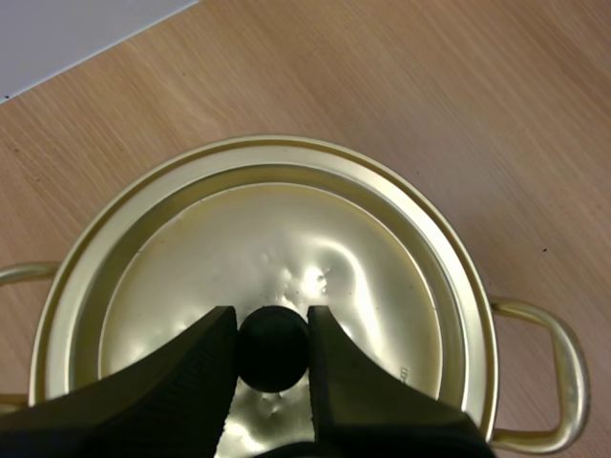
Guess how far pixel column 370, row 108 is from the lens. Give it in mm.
around 238 millimeters
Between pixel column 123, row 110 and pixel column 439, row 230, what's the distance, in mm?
around 200 millimeters
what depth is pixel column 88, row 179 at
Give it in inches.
around 8.6 inches
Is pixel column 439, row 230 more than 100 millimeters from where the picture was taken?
yes
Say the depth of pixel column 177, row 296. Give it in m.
around 0.143 meters
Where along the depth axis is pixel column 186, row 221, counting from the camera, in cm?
around 14.8 centimeters
